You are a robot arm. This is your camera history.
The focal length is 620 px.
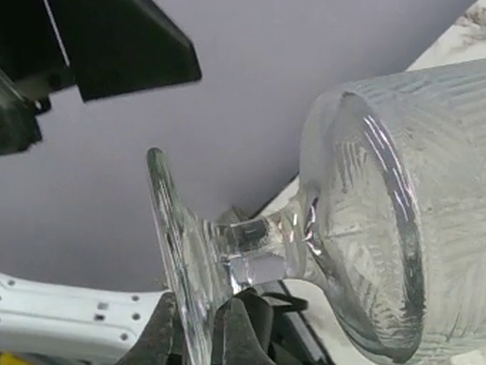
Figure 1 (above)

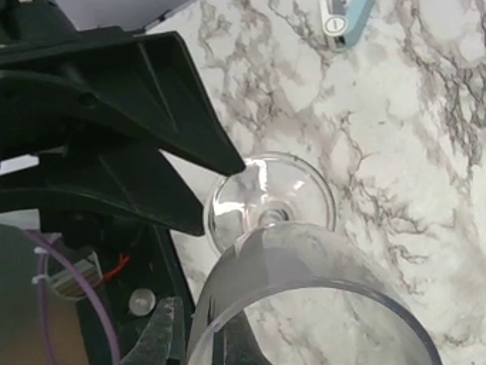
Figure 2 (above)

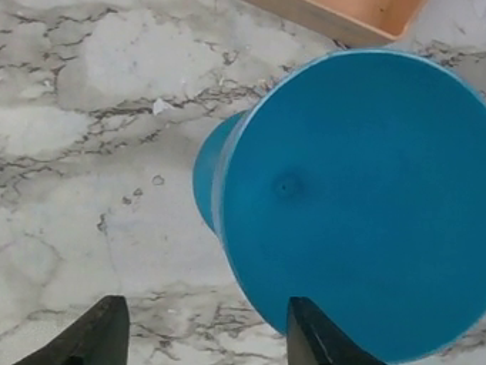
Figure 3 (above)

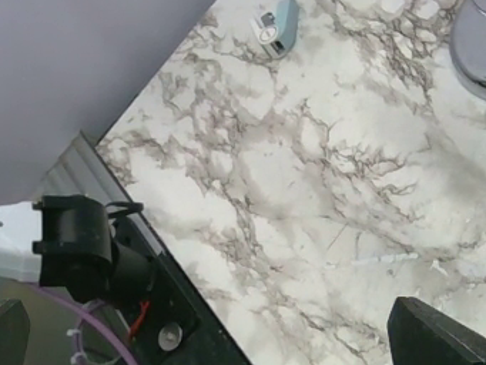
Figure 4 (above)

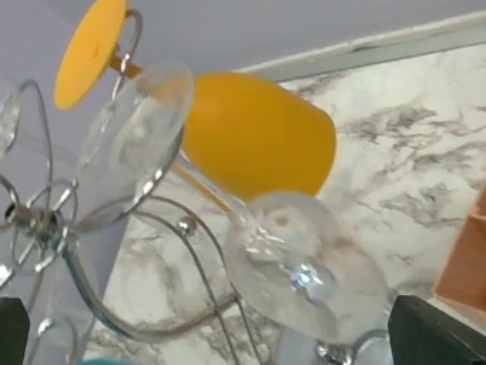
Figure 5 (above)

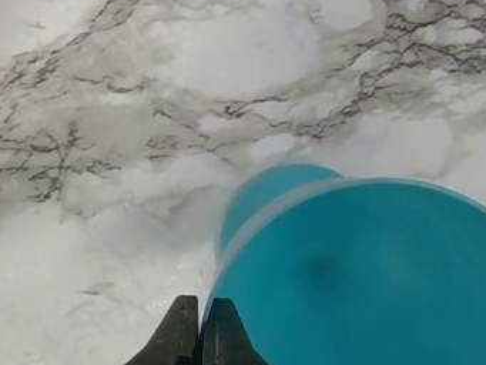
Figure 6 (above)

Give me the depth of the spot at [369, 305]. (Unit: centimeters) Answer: 17.2 centimetres
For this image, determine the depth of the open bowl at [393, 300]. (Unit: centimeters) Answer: 17.0 centimetres
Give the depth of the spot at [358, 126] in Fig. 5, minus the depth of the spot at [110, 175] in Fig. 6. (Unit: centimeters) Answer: 38.4 centimetres
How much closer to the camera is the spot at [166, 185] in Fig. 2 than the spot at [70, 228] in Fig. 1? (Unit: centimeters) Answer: 38.4 centimetres
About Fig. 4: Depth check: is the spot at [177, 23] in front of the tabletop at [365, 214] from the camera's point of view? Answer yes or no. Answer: No
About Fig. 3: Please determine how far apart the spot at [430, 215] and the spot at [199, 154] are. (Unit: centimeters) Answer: 14.7 centimetres
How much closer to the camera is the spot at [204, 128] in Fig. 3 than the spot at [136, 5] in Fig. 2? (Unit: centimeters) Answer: 48.0 centimetres
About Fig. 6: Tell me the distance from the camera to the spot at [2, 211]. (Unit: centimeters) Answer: 26.5 centimetres
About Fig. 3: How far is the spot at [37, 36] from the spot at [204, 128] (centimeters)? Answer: 9.3 centimetres
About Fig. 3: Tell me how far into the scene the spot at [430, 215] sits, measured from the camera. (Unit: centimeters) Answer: 19.7 centimetres
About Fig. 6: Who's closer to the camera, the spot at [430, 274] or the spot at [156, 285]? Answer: The spot at [430, 274]
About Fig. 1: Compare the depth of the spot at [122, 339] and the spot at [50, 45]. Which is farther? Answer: The spot at [122, 339]
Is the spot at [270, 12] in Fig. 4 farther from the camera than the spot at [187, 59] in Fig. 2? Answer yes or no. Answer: Yes
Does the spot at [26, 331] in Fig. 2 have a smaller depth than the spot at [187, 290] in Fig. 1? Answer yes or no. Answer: No
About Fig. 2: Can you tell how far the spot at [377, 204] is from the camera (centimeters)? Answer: 57.9 centimetres
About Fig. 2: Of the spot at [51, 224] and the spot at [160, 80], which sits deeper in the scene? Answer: The spot at [51, 224]
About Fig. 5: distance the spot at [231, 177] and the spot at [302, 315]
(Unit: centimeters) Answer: 11.0 centimetres
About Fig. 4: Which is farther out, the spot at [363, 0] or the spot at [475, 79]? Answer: The spot at [363, 0]
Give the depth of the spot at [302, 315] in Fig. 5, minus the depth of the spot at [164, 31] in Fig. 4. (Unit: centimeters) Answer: -54.4 centimetres
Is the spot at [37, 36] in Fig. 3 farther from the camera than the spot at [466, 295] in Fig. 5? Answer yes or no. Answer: No
